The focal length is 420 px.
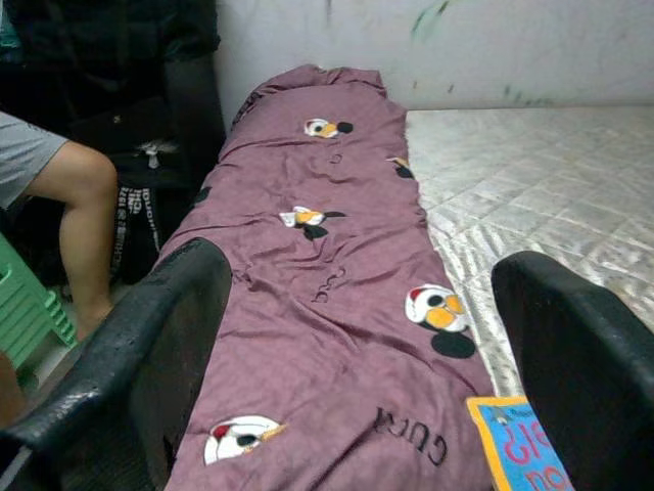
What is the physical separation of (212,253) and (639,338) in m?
0.079

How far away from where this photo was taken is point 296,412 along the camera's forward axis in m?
0.422

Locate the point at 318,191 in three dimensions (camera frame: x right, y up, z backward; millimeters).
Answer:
(-17, 106, -877)

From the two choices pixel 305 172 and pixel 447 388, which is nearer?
pixel 447 388

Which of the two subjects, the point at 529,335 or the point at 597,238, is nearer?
the point at 529,335

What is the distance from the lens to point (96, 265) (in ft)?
3.190

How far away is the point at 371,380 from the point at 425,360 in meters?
0.079

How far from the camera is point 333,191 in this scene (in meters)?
0.874

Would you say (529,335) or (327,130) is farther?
(327,130)

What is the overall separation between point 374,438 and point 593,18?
1.429 metres

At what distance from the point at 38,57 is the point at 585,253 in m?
1.256

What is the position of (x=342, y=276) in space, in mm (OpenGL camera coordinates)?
(25, -52, -638)

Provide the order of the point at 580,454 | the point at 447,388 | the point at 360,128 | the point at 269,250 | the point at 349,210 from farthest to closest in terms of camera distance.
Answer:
the point at 360,128, the point at 349,210, the point at 269,250, the point at 447,388, the point at 580,454

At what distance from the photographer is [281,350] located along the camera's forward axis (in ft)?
1.696

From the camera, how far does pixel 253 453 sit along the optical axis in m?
0.368

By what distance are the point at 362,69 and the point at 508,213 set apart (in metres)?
0.782

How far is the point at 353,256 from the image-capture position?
2.216 ft

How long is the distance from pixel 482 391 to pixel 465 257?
27.4cm

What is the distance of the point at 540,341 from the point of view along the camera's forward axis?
83 millimetres

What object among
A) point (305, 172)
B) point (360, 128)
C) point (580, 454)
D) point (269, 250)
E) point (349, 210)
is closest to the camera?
point (580, 454)

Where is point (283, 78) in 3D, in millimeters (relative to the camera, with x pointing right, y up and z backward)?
(-136, 520, -1322)

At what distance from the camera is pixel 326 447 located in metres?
0.359

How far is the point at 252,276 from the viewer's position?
636mm
